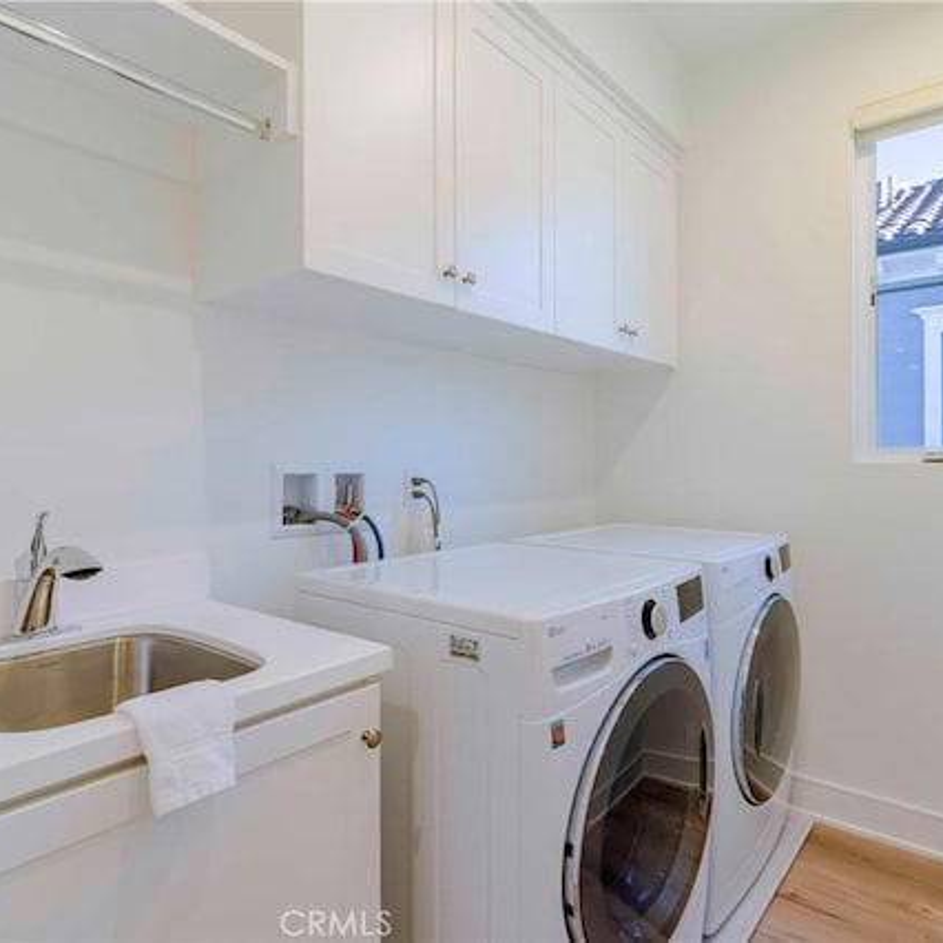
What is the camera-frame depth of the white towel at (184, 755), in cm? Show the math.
Edges: (170, 689), (208, 797)
Actual size across the view ≈ 13.8 cm
Size in pixels = sqrt((208 - 170)^2 + (797 - 689)^2) = 114 px
Focal length ≈ 630 px
Distance from the camera = focal length * actual size / size in pixels = 630 * 13.8 / 114 = 76.3 cm
